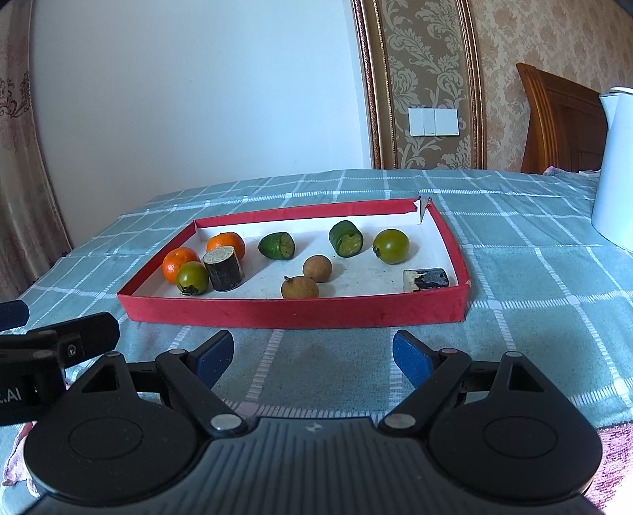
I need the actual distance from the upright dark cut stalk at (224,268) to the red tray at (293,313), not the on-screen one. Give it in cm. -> I get 9.7 centimeters.
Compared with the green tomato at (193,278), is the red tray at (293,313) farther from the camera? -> no
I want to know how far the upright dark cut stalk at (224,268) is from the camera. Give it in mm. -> It's roughly 276 millimeters from the lens.
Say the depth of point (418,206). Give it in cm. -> Point (418,206) sits about 35.3 centimeters away.
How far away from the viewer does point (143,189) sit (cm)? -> Point (143,189) sits about 90.7 centimeters away.
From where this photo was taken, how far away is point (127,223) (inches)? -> It's roughly 23.0 inches from the lens.
